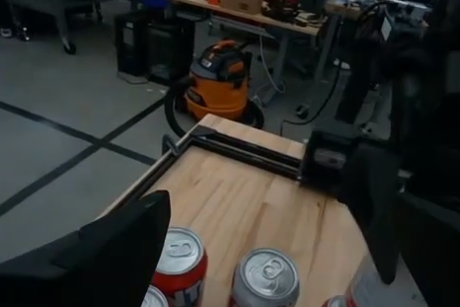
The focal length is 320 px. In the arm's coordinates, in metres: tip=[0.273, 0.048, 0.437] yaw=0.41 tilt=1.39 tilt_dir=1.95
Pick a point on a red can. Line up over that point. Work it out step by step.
Red can: at (183, 264)
Spot straight below the gripper: below the image
Error right in the image ≈ -0.046 m
Error up in the image ≈ 0.109 m
Image right, in the arm's axes = (cos(yaw), sin(yaw)) = (cos(0.41), sin(0.41)) = (0.917, 0.399)
Image up, in the arm's axes = (-sin(yaw), cos(yaw)) = (-0.399, 0.917)
Move = error right × image right + error up × image up = -0.046 × (0.917, 0.399) + 0.109 × (-0.399, 0.917) = (-0.086, 0.082) m
Target = tip + move = (0.273, 0.048) + (-0.086, 0.082) = (0.187, 0.130) m
Length of the move = √((-0.086)² + 0.082²) = 0.119 m
Already lined up (within 0.02 m)? 0.119 ≥ 0.02, so no
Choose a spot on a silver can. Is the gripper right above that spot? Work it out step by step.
Silver can: at (266, 283)
Spot straight below the gripper: below the image
Error right in the image ≈ 0.030 m
Error up in the image ≈ 0.099 m
Image right, in the arm's axes = (cos(yaw), sin(yaw)) = (cos(0.41), sin(0.41)) = (0.917, 0.399)
Image up, in the arm's axes = (-sin(yaw), cos(yaw)) = (-0.399, 0.917)
Move = error right × image right + error up × image up = 0.030 × (0.917, 0.399) + 0.099 × (-0.399, 0.917) = (-0.012, 0.103) m
Target = tip + move = (0.273, 0.048) + (-0.012, 0.103) = (0.261, 0.151) m
Length of the move = √((-0.012)² + 0.103²) = 0.104 m
Lined up (within 0.02 m)? 0.104 ≥ 0.02, so no
